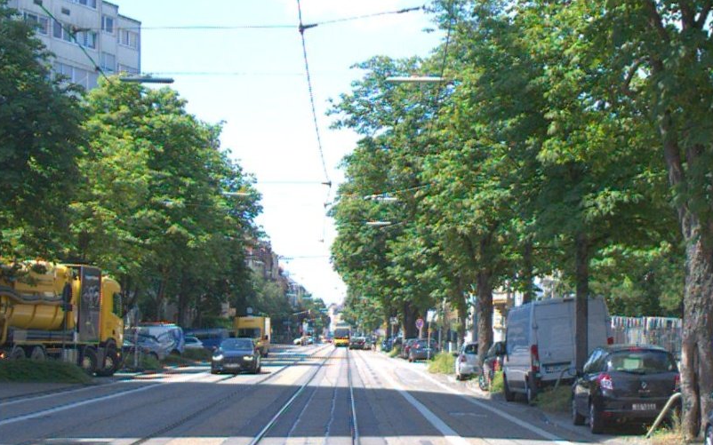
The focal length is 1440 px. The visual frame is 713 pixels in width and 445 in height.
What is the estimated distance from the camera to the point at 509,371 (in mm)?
37675

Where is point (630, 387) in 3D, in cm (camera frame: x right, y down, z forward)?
(471, 270, 2444)

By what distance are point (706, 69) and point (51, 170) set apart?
27845 millimetres

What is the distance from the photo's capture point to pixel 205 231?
75126mm

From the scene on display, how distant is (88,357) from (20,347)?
5.32 meters

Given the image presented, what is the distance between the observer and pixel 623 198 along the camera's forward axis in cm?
2917

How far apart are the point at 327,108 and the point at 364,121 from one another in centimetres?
143

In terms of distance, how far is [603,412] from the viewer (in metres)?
24.0

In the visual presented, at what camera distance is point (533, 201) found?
107 feet

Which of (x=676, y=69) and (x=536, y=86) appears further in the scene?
(x=536, y=86)

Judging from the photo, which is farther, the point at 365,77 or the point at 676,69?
the point at 365,77

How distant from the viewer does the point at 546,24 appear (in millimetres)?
30546

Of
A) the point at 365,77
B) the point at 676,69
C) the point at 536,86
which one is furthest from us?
the point at 365,77

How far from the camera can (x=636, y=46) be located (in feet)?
63.3

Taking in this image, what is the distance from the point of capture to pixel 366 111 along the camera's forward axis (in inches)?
2080

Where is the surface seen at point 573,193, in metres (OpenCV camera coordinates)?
(4.51, -0.58, 29.76)

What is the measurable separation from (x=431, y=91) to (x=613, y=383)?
2556cm

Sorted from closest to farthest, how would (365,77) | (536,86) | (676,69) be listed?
(676,69)
(536,86)
(365,77)

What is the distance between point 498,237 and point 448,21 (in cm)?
876

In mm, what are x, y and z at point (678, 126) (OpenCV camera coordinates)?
(4736, -1346, 21169)

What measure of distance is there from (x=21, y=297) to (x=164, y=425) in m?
23.9

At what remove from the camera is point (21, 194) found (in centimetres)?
4514

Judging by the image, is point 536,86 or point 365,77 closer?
point 536,86
